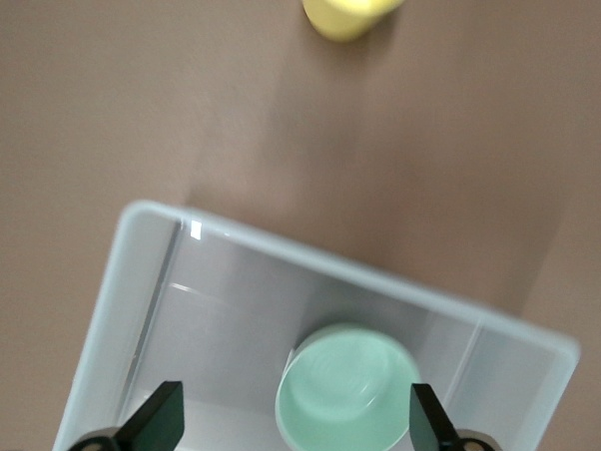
Should the arm shift up or down, in the image from its camera, to be aimed at the mint-green bowl seen at (349,394)? Answer in a sentence.
Shift down.
How far must I push the gripper forward so the fingertips line up with the mint-green bowl seen at (349,394)? Measure in centimeters. Tell me briefly.
Looks like 17.2 cm.
Which way should I jog the tool to line it up with the mint-green bowl seen at (349,394), left or right? Tell me briefly.
Should be right.
